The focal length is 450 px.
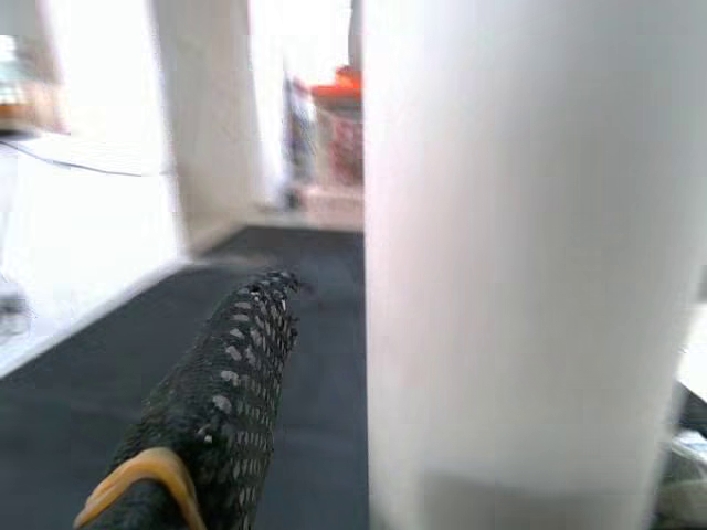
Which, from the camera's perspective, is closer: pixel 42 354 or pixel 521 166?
pixel 521 166

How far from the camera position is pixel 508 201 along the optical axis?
0.178 feet

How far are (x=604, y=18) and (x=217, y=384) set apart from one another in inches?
2.45

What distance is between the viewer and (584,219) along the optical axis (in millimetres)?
53

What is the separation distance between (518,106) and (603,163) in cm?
1.7

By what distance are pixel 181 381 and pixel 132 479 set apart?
0.013m

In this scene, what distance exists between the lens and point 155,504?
53 millimetres

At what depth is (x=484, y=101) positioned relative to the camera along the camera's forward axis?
64 mm

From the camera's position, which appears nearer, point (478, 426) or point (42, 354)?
point (478, 426)

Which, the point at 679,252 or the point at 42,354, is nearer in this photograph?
the point at 679,252

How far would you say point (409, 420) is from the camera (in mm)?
63

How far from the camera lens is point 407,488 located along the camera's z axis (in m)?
0.067

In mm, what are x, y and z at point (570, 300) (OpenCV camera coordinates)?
(27, 5, 56)

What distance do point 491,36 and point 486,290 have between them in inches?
1.43

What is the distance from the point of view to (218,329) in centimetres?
7.1

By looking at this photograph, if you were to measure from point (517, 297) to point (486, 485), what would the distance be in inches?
1.04

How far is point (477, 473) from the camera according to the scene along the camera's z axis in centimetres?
6.1

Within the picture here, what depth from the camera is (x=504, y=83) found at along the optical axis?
6.3 cm

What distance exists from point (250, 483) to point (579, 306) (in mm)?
50

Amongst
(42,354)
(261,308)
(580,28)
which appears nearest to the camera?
(580,28)

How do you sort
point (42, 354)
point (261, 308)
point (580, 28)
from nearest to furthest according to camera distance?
point (580, 28)
point (261, 308)
point (42, 354)

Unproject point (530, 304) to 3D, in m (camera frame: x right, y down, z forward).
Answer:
(0.022, 0.005, 0.057)

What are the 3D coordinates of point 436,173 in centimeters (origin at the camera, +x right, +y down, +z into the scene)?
(1.0, -1.1, 5.6)
